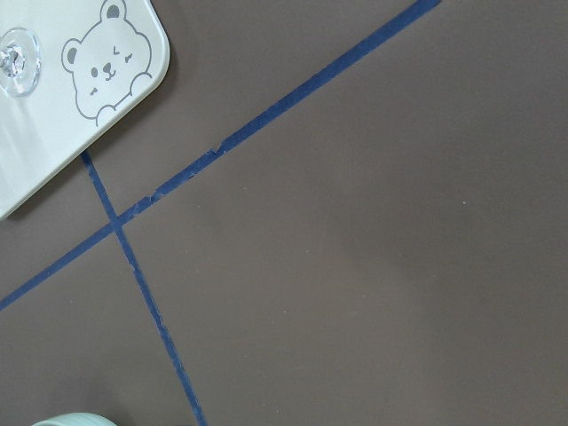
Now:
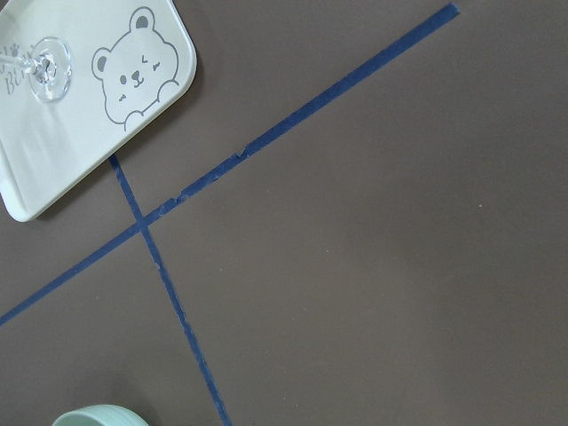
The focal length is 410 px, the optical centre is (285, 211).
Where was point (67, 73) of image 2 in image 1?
[36, 65]
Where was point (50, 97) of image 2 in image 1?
[19, 91]
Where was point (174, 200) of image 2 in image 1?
[148, 198]
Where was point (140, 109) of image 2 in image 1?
[112, 103]
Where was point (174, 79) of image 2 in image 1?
[147, 71]
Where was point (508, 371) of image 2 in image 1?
[493, 374]
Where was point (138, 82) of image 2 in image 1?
[109, 74]
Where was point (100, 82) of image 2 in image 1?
[71, 75]
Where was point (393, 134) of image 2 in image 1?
[374, 128]
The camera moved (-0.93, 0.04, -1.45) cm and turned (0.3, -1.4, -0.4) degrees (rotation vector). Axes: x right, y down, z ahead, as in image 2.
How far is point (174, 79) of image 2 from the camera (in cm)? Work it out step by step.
Match in image 1: (147, 71)
Lens distortion: small
Without the rotation = (147, 71) rotated by (-0.3, 1.4, 0.4) degrees = (159, 74)
Disparity in x = 159 − 174 = -15 px
Pixels from centre = 159 − 285 = -126 px
Depth = (focal length × move right − pixels from centre × move ahead) ÷ disparity = (410 × (-0.93) − (-126) × (-1.45)) ÷ (-15) = (-381.3 − 182.7) ÷ (-15) = -564 ÷ (-15) = 37.6 cm
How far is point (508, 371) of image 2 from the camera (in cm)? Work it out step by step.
Match in image 1: (493, 374)
Lens distortion: small
Without the rotation = (493, 374) rotated by (-0.3, 1.4, 0.4) degrees = (505, 380)
Disparity in y = 380 − 371 = 9 px, too small to triangulate
Depth by eye ≈ 27.4 cm
